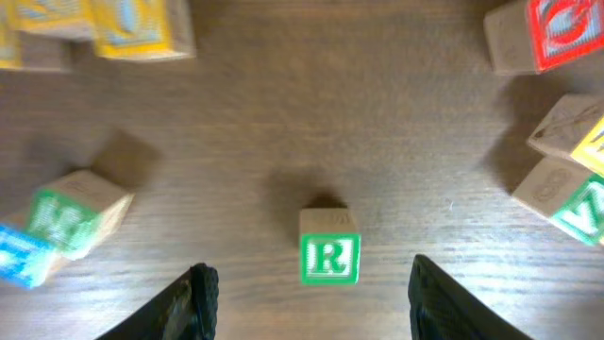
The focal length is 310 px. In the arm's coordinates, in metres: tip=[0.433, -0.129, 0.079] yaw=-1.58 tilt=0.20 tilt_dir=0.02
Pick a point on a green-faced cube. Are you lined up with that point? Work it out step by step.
Green-faced cube: pixel (330, 237)
Going straight down, the gripper lands at: (301, 190)
Error right in the image ≈ 0.015 m
Error up in the image ≈ -0.015 m
Image right, in the arm's axes = (cos(yaw), sin(yaw)) = (cos(-1.58), sin(-1.58)) = (-0.009, -1.000)
Image up, in the arm's axes = (-sin(yaw), cos(yaw)) = (1.000, -0.009)
Move = error right × image right + error up × image up = 0.015 × (-0.009, -1.000) + (-0.015) × (1.000, -0.009) = (-0.015, -0.015) m
New position = tip + move = (0.433, -0.129) + (-0.015, -0.015) = (0.418, -0.144) m
Length of the move = √((-0.015)² + (-0.015)²) = 0.021 m
Lined up (within 0.02 m)? 0.021 ≥ 0.02, so no
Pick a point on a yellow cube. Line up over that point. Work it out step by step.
Yellow cube: pixel (143, 26)
Going straight down, the gripper lands at: (301, 190)
Error right in the image ≈ -0.065 m
Error up in the image ≈ 0.082 m
Image right, in the arm's axes = (cos(yaw), sin(yaw)) = (cos(-1.58), sin(-1.58)) = (-0.009, -1.000)
Image up, in the arm's axes = (-sin(yaw), cos(yaw)) = (1.000, -0.009)
Move = error right × image right + error up × image up = -0.065 × (-0.009, -1.000) + 0.082 × (1.000, -0.009) = (0.083, 0.064) m
New position = tip + move = (0.433, -0.129) + (0.083, 0.064) = (0.516, -0.065) m
Length of the move = √(0.083² + 0.064²) = 0.105 m
Already lined up (within 0.02 m)? 0.105 ≥ 0.02, so no
